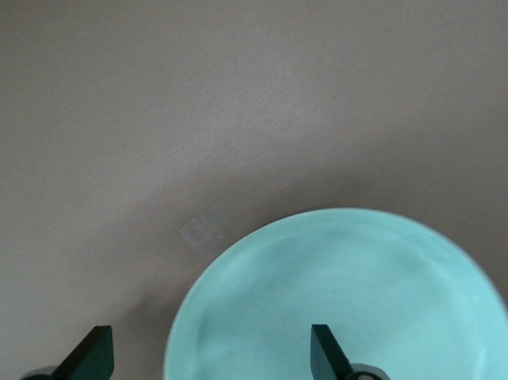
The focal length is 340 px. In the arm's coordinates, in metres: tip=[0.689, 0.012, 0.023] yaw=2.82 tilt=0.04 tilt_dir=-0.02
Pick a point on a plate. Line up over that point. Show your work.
Plate: at (410, 308)
Spot straight below the gripper: (215, 315)
Offset right in the picture: about 0.107 m
Offset up in the picture: about 0.001 m
Picture right, in the arm's axes = (cos(yaw), sin(yaw)) = (cos(2.82), sin(2.82)) = (-0.949, 0.316)
Picture up, in the arm's axes = (-sin(yaw), cos(yaw)) = (-0.316, -0.949)
Move = offset right * picture right + offset up * picture up = 0.107 * (-0.949, 0.316) + 0.001 * (-0.316, -0.949) = (-0.102, 0.033) m
Target = tip + move = (0.689, 0.012) + (-0.102, 0.033) = (0.587, 0.045) m
Distance to move = sqrt((-0.102)^2 + 0.033^2) = 0.107 m
Lined up to begin with (within 0.02 m)? 0.107 >= 0.02, so no
